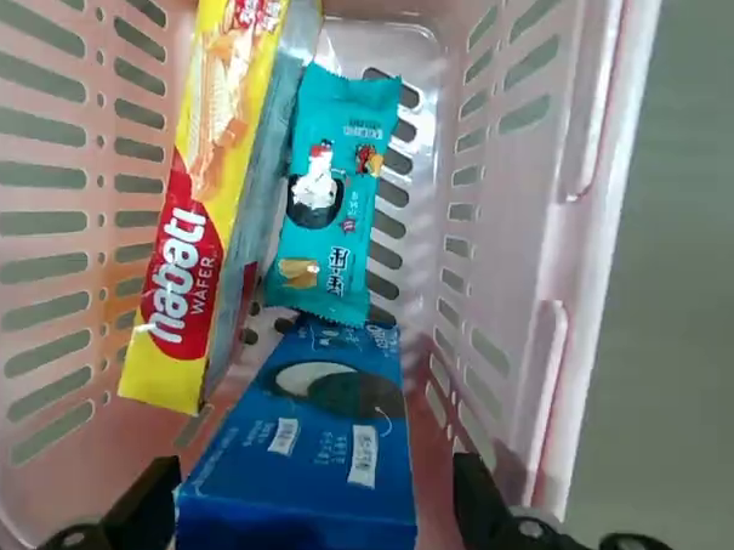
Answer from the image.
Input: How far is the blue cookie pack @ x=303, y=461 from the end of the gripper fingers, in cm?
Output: 2.9 centimetres, roughly.
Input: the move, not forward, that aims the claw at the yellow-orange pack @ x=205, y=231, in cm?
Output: 4.6 centimetres left and 7.5 centimetres up in the gripper's own frame.
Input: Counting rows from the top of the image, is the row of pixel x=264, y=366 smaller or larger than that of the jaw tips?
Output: The row number is smaller for pixel x=264, y=366.
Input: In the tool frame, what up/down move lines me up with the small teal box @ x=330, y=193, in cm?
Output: In the gripper frame, the vertical correction needed to align with the small teal box @ x=330, y=193 is 9.5 centimetres up.
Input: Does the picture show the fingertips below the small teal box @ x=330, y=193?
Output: Yes.
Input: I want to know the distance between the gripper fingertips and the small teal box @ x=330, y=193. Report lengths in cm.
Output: Estimated at 13.1 centimetres.
